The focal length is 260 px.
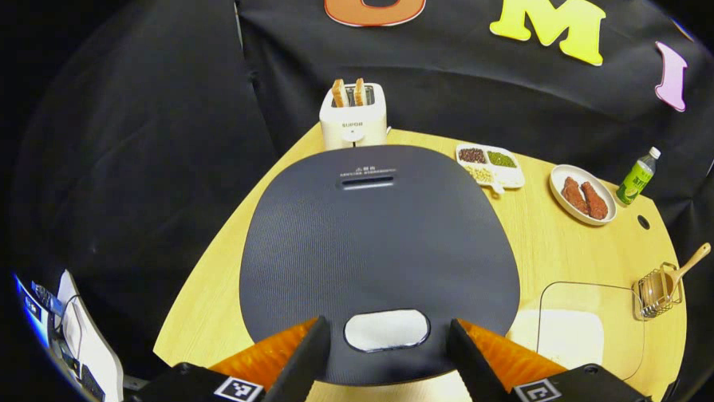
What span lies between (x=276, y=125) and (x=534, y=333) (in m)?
0.931

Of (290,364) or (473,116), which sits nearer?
(290,364)

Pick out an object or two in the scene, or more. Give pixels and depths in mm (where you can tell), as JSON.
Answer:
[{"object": "green bottle", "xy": [638, 176]}, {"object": "cream toaster", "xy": [353, 119], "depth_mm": 394}, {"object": "wire chopstick holder", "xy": [657, 296]}, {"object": "clear rounded-square container", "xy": [585, 327]}, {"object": "rice cooker", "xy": [376, 254], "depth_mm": 168}, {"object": "pale oval button", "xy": [387, 330], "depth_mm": 132}]

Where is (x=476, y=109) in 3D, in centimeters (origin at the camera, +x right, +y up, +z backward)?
(31.0, 29.2, -59.6)

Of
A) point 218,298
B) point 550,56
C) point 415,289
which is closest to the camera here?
point 415,289

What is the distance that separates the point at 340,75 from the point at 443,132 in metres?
0.353

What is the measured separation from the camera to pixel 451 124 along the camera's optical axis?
0.652m

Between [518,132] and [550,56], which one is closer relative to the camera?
[550,56]

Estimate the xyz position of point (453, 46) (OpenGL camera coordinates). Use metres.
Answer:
(0.218, 0.457, -0.502)

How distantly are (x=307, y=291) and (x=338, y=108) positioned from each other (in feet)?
1.151

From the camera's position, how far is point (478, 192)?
19.7 centimetres

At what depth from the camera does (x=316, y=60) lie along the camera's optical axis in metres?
0.631

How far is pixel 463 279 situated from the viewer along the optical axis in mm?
147

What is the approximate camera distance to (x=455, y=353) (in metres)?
0.109

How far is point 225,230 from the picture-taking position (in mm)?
422

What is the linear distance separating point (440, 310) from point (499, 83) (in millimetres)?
654

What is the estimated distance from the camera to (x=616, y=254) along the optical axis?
0.280 meters

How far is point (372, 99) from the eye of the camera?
467 millimetres
